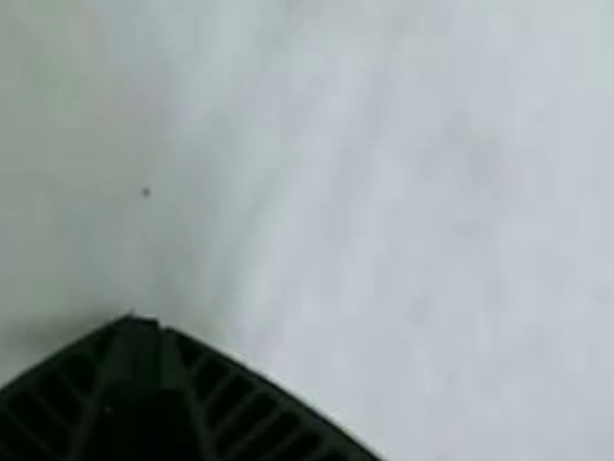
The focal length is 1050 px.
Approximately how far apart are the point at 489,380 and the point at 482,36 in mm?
41

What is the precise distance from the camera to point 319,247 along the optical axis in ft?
0.409

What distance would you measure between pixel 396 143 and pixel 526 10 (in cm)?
2.0

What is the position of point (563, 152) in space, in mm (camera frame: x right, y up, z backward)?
(29, 9, -123)

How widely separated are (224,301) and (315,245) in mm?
13

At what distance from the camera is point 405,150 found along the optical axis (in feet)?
0.401

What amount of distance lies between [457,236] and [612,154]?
0.020m

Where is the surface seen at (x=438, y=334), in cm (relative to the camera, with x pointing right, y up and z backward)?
(1.6, -1.2, -12.7)

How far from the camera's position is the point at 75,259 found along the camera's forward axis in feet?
0.406

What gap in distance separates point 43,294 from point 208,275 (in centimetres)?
2.0

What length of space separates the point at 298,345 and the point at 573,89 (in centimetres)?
4.3

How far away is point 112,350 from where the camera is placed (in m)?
0.116

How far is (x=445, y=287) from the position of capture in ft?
0.414

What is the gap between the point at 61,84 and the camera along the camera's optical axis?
0.119 metres

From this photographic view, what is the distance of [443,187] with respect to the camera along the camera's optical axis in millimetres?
123

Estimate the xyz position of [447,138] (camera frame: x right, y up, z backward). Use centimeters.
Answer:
(1.6, 1.1, -12.2)

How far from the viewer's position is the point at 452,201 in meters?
0.124

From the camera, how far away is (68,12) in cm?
11.7
